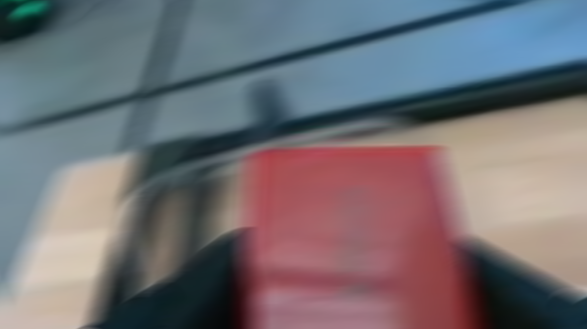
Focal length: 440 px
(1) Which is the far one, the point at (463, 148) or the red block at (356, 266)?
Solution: The point at (463, 148).
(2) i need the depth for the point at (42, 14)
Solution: About 2.991 metres.
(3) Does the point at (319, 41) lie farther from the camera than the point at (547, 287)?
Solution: Yes.
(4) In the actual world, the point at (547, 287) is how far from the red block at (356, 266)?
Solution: About 0.034 metres.
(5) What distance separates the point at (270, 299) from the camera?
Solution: About 0.083 metres.
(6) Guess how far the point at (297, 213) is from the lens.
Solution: About 0.094 metres.
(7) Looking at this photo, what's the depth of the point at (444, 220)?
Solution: About 0.092 metres.
